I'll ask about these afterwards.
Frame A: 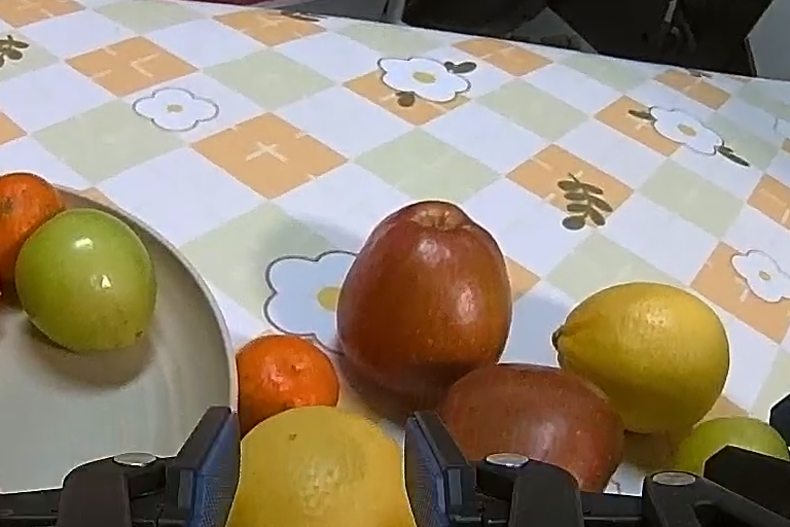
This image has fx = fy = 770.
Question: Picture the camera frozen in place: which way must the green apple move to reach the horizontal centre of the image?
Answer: right

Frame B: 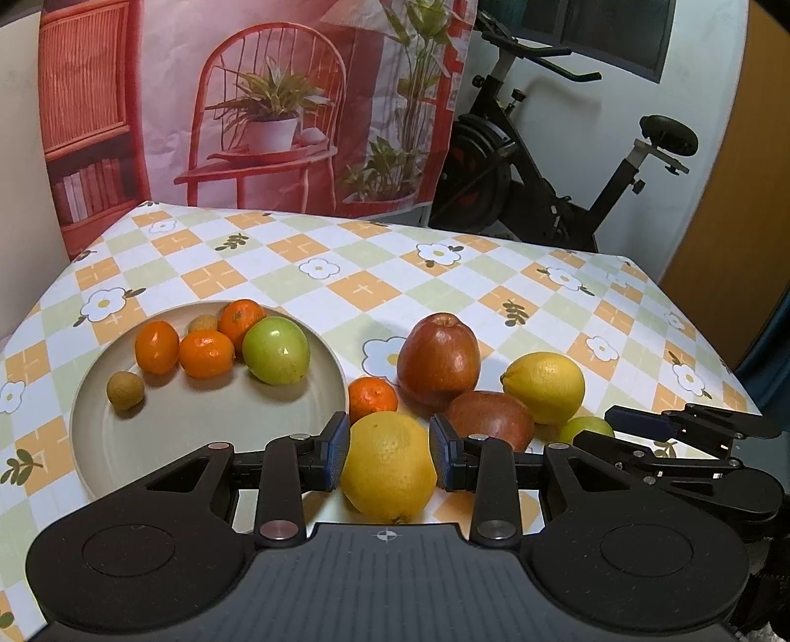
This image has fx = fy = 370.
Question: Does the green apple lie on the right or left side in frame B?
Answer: left

